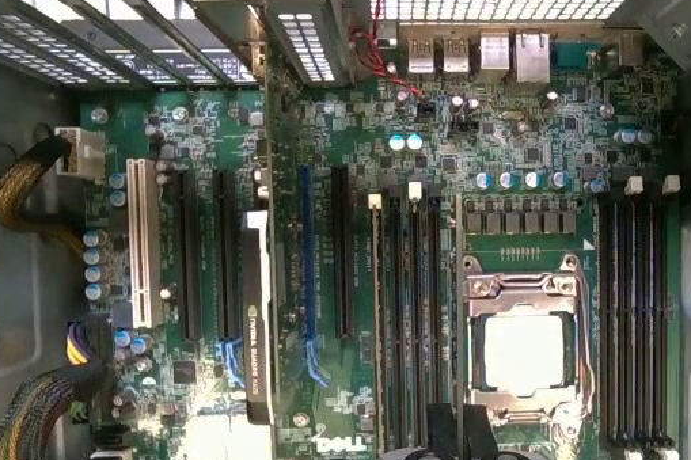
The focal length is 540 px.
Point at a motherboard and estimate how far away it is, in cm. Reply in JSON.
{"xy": [322, 263], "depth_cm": 28.8}
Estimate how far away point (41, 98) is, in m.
0.26
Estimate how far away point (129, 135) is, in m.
0.28
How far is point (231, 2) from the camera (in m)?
0.18
